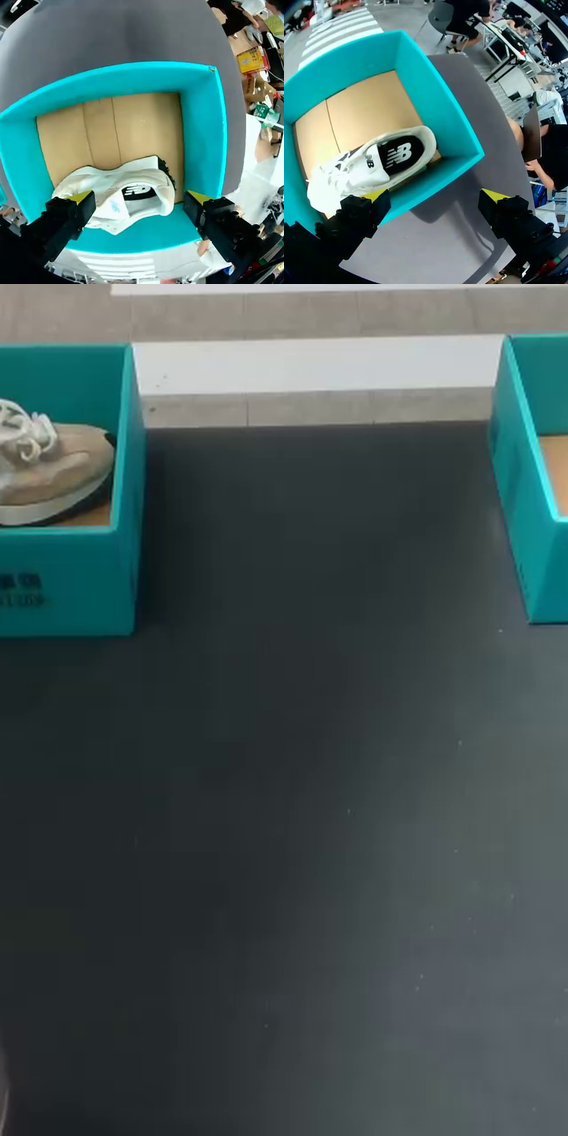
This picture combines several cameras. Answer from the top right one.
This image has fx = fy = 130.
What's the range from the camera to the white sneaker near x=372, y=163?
15.3 cm
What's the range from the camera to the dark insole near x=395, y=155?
21.9 cm
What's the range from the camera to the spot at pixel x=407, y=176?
17.5 cm
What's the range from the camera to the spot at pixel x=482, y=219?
29.4 cm
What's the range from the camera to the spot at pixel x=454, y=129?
19.9 cm
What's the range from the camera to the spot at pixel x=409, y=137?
23.3 cm
